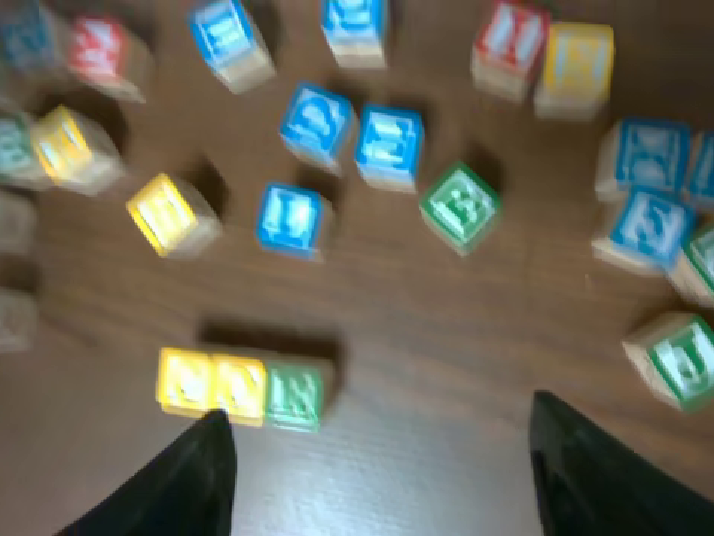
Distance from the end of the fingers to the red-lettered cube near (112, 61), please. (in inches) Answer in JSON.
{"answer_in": 10.8}
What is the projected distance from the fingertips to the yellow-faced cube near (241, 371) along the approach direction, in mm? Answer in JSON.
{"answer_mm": 136}
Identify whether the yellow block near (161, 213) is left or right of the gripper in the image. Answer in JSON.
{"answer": "left"}
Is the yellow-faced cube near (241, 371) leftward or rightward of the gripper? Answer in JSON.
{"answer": "left"}
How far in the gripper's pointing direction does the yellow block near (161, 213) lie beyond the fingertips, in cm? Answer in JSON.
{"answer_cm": 18.0}
